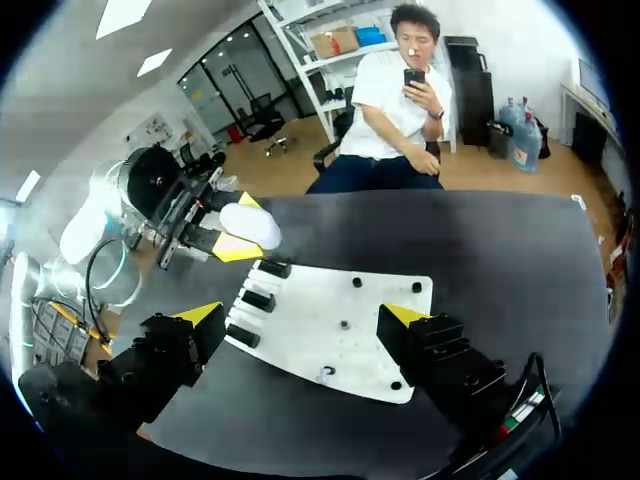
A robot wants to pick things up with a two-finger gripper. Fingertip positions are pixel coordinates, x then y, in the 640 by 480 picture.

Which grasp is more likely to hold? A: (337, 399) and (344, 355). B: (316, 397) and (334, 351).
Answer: B

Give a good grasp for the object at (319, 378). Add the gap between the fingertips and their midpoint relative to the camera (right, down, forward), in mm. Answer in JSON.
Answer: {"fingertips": [[315, 373], [342, 376]], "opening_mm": 33, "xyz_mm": [23, 163, 202]}

